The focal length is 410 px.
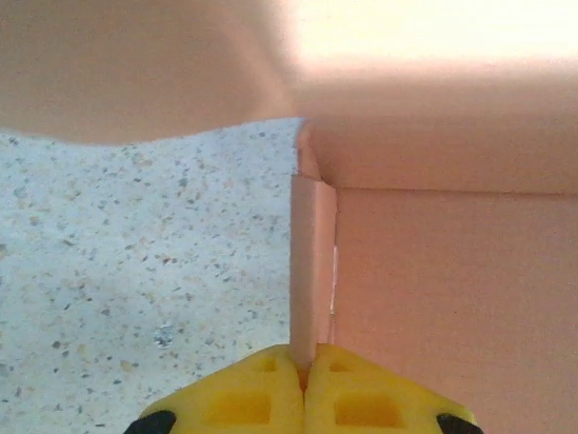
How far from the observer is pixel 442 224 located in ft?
0.397

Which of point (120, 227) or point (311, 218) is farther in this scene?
point (120, 227)

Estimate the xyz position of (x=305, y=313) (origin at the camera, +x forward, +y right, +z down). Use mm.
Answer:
(79, 3, 19)

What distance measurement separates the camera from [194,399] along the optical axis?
6.7 cm

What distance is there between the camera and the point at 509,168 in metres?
0.106

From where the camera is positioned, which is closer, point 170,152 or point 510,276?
point 510,276

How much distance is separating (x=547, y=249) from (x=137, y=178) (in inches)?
6.37

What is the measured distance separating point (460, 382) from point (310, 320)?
65 millimetres

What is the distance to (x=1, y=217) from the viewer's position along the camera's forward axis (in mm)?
148

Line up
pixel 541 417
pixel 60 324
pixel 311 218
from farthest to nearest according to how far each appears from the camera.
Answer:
pixel 60 324
pixel 541 417
pixel 311 218

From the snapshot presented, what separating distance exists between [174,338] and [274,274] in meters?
0.063

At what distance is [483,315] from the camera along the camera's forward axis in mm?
120

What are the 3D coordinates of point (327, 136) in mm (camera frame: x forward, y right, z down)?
(89, 9, -18)

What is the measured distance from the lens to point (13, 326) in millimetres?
142

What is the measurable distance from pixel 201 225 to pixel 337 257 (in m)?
0.098

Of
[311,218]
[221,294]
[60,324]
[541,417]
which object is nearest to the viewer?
[311,218]

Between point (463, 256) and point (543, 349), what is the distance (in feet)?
0.117

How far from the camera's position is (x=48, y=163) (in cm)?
16.3

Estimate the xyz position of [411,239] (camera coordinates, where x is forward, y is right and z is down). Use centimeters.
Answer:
(12.1, 3.6, 0.7)

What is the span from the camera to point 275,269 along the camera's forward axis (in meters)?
0.220

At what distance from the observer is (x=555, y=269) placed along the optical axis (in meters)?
0.122

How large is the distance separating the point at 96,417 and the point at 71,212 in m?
0.078

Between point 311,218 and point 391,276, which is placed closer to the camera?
point 311,218
